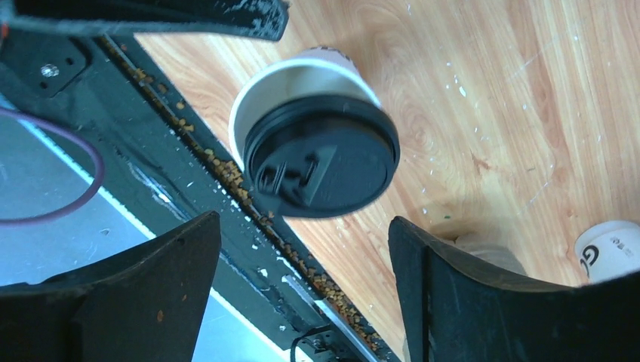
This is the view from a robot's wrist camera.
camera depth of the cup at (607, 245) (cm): 30
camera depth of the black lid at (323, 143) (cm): 16
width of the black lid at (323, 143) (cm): 9
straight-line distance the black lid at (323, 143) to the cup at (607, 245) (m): 0.31
